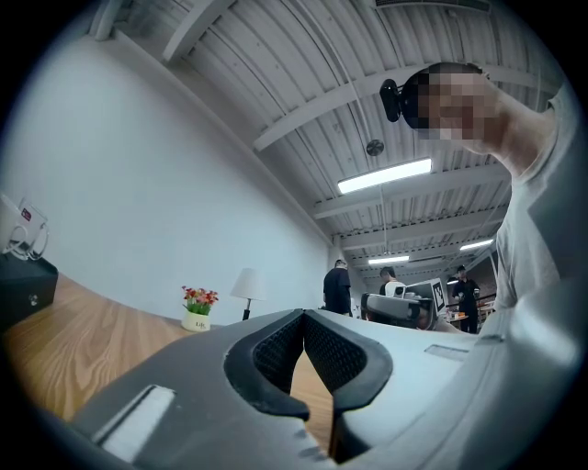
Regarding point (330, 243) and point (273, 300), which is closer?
point (273, 300)

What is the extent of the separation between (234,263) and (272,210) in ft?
2.976

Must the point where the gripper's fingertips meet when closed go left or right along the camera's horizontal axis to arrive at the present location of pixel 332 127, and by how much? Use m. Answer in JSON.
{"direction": "right", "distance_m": 0.455}

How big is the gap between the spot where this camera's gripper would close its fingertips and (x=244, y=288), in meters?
0.670

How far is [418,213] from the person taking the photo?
248.1 centimetres

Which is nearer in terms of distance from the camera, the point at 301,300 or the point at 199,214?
the point at 199,214

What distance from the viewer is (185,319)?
17.21 inches

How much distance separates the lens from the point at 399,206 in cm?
244.0

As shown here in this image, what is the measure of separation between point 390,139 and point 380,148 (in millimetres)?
693

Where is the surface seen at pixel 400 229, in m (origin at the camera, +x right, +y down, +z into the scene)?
(2.507, -0.125, 2.885)

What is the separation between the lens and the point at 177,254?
3.011ft

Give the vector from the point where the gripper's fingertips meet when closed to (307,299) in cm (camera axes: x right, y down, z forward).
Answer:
(19.6, 112.2, 226.2)

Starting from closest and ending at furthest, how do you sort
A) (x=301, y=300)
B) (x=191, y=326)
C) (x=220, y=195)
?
1. (x=191, y=326)
2. (x=220, y=195)
3. (x=301, y=300)

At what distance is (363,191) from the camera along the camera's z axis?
222.6 cm

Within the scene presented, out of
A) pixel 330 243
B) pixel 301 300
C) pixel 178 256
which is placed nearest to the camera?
pixel 178 256

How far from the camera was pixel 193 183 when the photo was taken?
3.485ft

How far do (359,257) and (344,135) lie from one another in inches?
151.36

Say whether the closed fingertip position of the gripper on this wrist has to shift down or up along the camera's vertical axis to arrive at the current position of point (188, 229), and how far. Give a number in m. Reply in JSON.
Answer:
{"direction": "up", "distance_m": 0.106}

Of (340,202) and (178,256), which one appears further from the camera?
(340,202)

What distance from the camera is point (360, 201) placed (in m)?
2.185

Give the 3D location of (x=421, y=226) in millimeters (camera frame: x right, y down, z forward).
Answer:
(2954, -209, 2616)

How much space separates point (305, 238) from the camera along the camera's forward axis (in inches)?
100.95

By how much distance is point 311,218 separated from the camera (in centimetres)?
262.7

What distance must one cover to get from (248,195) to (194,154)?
2.424 ft

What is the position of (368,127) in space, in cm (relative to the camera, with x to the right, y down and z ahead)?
(93.4, -139.0, 139.0)

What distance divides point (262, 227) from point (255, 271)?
103.4 cm

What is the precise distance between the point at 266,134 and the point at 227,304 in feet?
6.320
